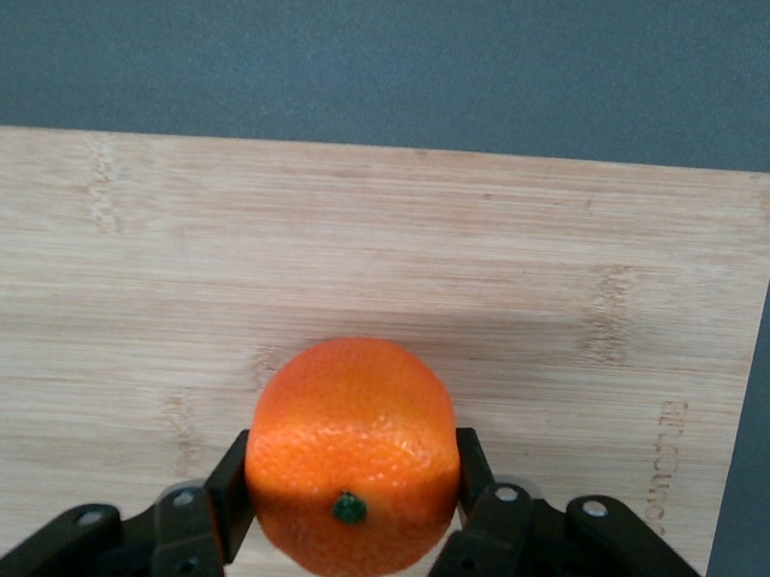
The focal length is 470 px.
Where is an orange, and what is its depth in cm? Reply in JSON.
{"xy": [354, 459], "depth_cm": 11.8}
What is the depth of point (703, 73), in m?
0.166
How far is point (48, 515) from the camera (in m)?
0.188
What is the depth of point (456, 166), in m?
0.160
